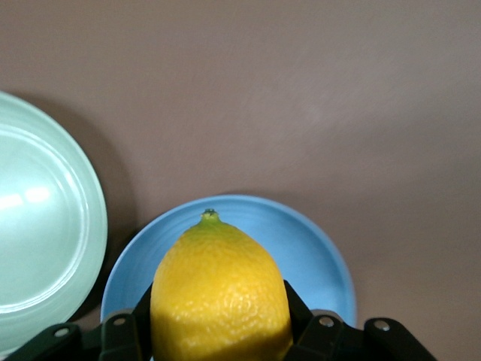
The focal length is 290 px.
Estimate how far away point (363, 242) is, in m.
0.26
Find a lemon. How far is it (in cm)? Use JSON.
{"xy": [219, 307], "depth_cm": 10.9}
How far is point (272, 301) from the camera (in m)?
0.12
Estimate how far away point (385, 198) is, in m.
0.25
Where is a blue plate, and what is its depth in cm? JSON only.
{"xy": [306, 256], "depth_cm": 23.8}
